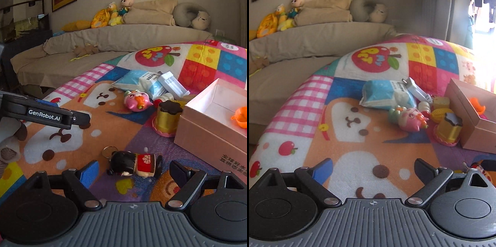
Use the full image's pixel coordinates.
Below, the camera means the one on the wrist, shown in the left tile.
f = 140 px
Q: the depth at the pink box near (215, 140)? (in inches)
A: roughly 6 inches
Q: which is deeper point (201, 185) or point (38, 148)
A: point (38, 148)
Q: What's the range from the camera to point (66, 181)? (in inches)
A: roughly 3 inches
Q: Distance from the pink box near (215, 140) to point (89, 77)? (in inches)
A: roughly 14 inches
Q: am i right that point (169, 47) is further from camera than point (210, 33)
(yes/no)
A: no
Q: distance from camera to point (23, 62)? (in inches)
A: roughly 60 inches
